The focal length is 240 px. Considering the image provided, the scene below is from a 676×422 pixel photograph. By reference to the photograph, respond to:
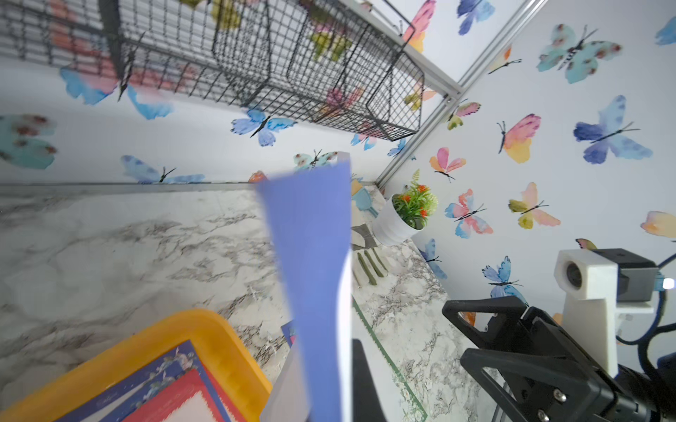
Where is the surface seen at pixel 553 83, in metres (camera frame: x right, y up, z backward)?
(0.536, 0.312, -0.597)

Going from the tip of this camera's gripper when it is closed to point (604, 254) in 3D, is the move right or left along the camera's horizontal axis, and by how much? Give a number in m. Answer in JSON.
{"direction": "right", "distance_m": 0.187}

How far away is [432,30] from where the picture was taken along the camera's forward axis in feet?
1.70

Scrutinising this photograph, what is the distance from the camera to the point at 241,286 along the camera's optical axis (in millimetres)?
430

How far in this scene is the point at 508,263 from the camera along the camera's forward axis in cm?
70.6

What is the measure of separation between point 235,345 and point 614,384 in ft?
1.19

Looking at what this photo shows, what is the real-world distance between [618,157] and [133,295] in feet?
3.20

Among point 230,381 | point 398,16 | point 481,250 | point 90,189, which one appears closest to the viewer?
point 230,381

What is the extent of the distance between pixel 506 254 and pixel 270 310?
683mm

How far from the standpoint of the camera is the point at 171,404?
287 mm

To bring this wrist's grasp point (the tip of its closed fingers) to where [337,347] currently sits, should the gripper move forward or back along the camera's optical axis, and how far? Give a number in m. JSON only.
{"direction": "back", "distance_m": 0.024}

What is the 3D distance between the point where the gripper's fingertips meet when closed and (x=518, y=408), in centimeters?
16.0

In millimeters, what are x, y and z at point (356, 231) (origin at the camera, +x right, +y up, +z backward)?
(45, -46, -691)

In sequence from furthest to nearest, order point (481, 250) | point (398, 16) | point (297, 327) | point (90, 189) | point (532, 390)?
point (481, 250)
point (398, 16)
point (90, 189)
point (532, 390)
point (297, 327)

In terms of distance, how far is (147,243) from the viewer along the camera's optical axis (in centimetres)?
38.5

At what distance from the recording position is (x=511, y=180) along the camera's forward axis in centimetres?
68.1

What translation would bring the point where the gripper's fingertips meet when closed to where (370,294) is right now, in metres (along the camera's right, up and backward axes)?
(0.074, -0.136, -0.499)

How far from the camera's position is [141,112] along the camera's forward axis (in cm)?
35.7

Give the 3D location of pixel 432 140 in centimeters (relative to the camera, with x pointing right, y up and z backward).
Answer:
(31.9, 24.7, -83.0)

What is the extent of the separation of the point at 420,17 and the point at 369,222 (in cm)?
49.5

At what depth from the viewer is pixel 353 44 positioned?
0.43 m

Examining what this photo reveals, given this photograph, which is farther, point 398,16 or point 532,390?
point 398,16

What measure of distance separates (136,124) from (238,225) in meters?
0.22

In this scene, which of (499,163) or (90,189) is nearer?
(90,189)

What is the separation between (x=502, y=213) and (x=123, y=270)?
881mm

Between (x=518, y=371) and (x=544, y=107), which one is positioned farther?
(x=544, y=107)

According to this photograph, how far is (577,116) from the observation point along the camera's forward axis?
57.3 centimetres
